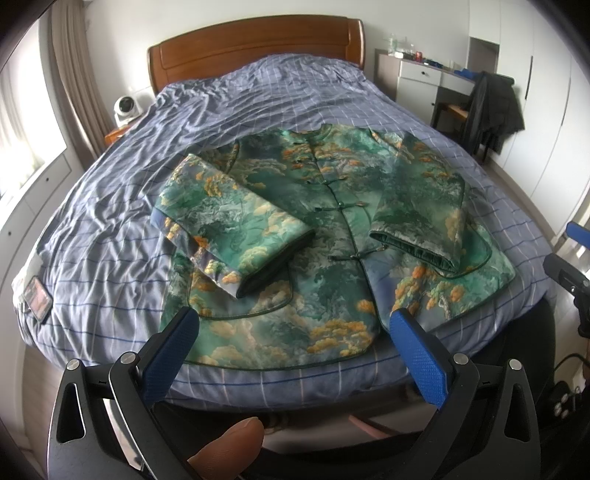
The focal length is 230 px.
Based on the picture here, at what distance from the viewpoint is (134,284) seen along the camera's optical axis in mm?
314

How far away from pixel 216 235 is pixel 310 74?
1437 millimetres

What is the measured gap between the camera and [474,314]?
261 millimetres

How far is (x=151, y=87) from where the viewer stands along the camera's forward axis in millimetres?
1377

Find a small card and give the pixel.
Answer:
(37, 301)

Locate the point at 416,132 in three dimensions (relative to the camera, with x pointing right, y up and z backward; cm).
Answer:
(42.1, 38.3, -63.2)

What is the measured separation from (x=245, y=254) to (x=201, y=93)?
146.9 centimetres

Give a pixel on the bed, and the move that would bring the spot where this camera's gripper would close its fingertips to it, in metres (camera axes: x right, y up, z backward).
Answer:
(111, 229), offset (-0.429, 0.070, -0.280)

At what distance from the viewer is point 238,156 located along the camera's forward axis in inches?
19.80

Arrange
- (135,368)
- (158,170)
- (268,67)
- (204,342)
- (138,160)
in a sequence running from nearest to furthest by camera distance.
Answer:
1. (135,368)
2. (204,342)
3. (158,170)
4. (138,160)
5. (268,67)

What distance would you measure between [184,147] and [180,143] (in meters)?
0.136

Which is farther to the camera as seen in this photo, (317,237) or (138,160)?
(138,160)

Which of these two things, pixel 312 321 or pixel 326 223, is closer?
pixel 312 321

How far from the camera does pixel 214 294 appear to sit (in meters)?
0.274

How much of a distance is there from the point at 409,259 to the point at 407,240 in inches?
1.52

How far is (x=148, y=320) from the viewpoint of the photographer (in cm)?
27.4

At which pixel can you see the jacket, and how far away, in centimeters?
(325, 236), 32.4 centimeters

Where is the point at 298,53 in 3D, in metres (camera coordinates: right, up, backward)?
(0.044, 1.524, -1.348)

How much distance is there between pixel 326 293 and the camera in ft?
0.895

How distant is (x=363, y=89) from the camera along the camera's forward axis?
1.103 metres
